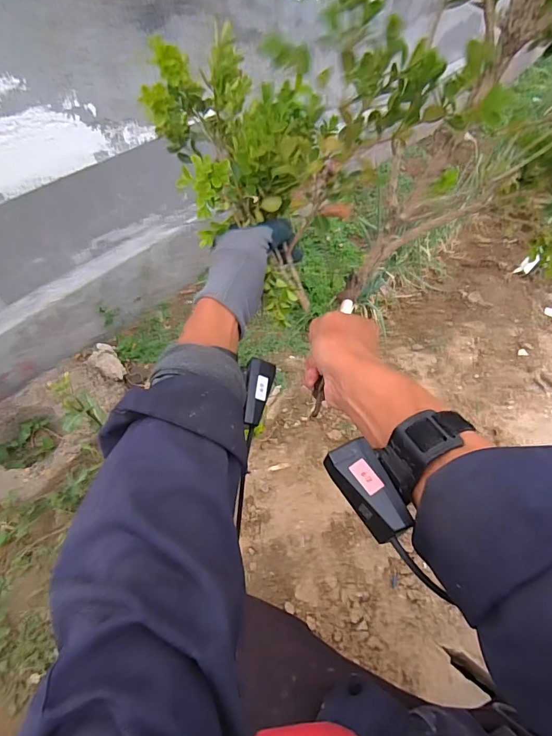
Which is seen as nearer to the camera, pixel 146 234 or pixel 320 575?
pixel 320 575

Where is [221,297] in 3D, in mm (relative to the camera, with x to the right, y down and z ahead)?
(-54, -67, 409)

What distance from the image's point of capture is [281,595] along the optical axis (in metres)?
0.75

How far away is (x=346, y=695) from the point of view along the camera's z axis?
452 mm

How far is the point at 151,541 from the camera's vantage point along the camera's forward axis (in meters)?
0.25

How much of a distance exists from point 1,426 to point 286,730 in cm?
88.1

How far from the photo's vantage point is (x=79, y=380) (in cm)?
94.0

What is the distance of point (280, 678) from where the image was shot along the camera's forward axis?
477 mm

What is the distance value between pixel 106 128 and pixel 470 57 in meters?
0.93

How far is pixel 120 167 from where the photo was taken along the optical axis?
1.08 meters

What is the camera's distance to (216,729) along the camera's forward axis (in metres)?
0.21

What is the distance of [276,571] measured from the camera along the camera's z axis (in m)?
0.78

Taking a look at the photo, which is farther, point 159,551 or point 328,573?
point 328,573

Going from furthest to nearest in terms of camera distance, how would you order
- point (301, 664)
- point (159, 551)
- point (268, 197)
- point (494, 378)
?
point (494, 378) > point (301, 664) > point (268, 197) > point (159, 551)

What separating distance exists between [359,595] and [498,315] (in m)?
1.00

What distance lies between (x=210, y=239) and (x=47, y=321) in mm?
738

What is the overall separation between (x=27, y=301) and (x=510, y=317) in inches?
55.39

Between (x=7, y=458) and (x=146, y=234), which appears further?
(x=146, y=234)

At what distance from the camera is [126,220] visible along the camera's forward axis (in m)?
1.15

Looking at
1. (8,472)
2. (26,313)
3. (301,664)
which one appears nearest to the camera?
(301,664)

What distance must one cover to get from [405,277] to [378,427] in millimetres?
1285

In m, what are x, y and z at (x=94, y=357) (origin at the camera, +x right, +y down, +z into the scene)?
(-0.469, -0.024, 1.056)

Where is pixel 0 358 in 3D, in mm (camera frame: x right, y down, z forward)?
(-632, -20, 928)
